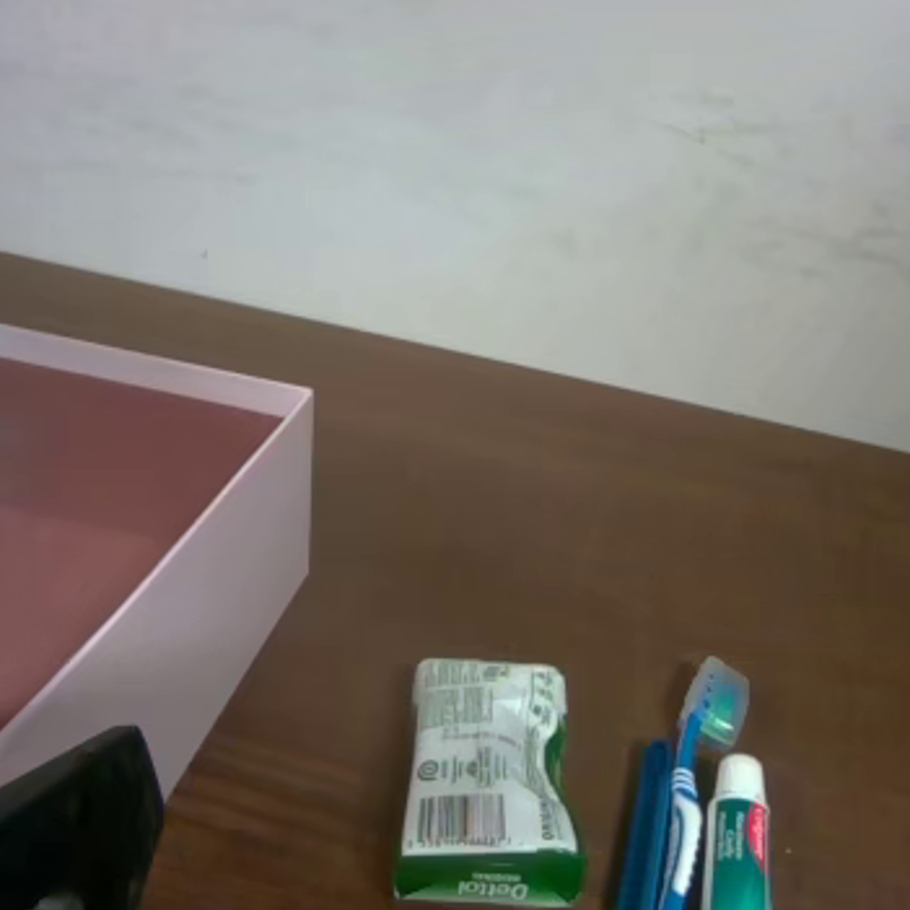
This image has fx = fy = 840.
to point at the green soap packet near 491,838 how must the gripper move in left right and up down
Answer in cm. Round it. Leave out the unit. Positive means right and down.
-2, +13
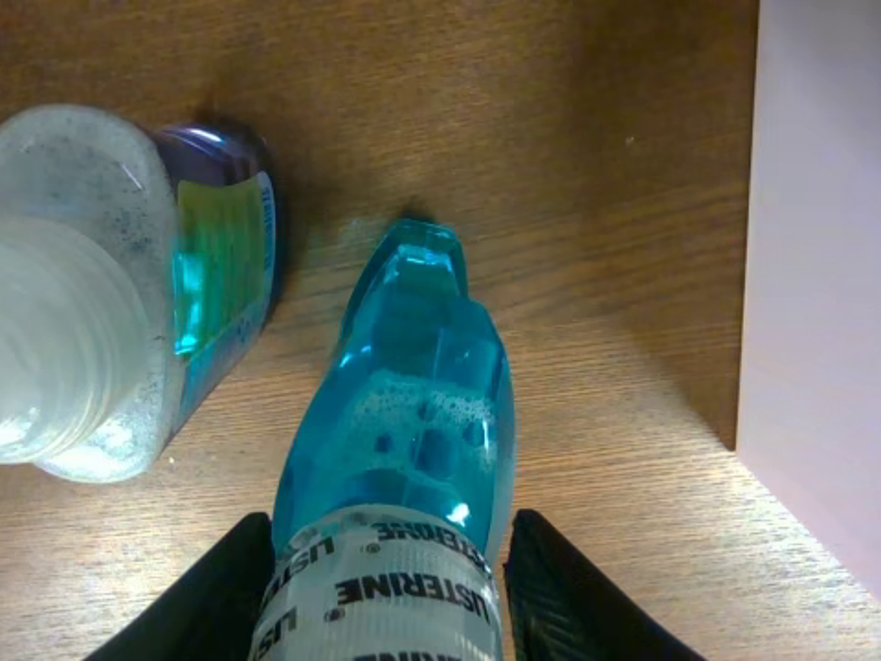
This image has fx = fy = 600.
to point at the bottle near 63,318 how must the gripper move in left right and up down
Answer in cm. Round it. Leave out the unit. Use signs: + is right and down.
-5, -3
